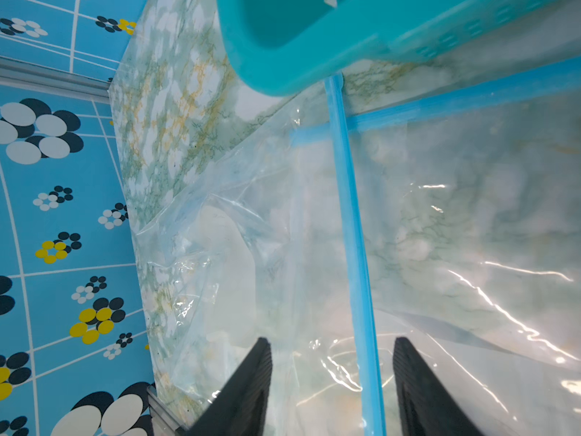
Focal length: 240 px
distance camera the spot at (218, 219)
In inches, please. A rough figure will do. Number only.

13

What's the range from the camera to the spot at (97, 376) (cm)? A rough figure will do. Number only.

63

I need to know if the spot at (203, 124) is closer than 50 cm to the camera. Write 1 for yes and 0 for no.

1

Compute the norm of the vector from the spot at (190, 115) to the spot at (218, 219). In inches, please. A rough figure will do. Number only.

6

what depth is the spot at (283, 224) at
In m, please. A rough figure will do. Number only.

0.23

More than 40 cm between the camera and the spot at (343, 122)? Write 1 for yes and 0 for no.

0

